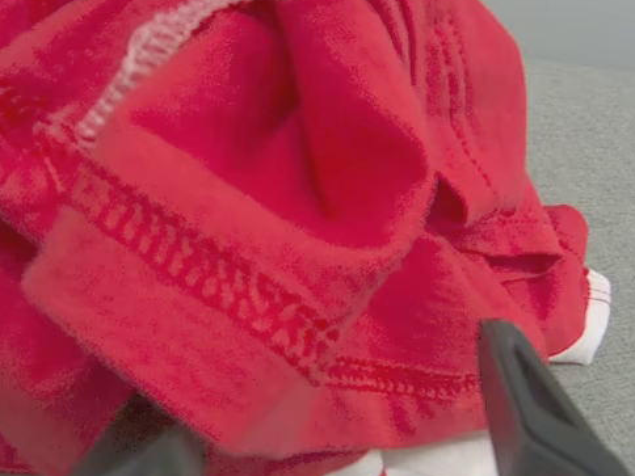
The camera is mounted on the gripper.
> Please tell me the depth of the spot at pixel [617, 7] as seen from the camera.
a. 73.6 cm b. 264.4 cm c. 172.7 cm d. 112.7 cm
a. 73.6 cm
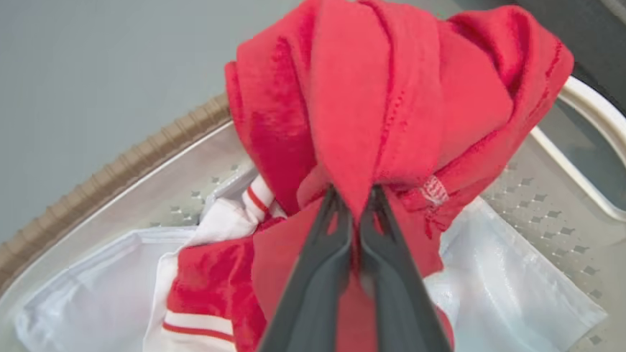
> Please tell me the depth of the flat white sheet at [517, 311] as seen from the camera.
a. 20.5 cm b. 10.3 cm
a. 20.5 cm
